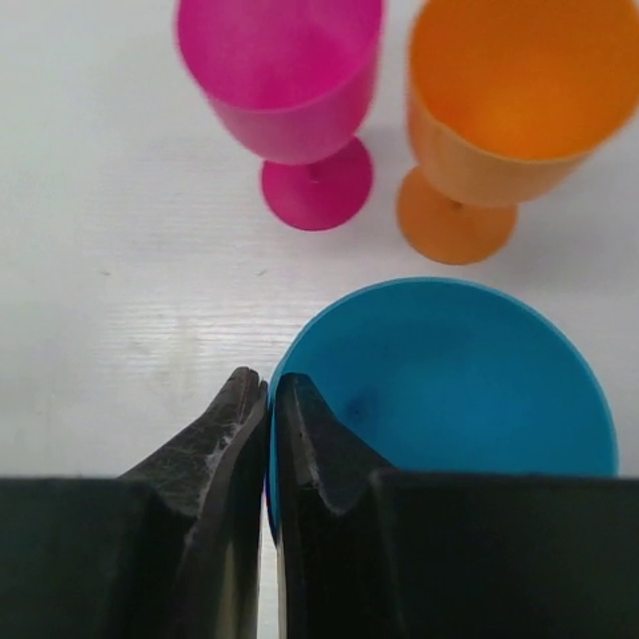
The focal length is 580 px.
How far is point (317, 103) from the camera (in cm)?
21.3
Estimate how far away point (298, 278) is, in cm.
37.3
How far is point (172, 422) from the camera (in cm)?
36.9
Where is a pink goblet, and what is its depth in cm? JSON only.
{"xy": [278, 53], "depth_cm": 27.9}
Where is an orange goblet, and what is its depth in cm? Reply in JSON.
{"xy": [530, 67], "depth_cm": 25.2}
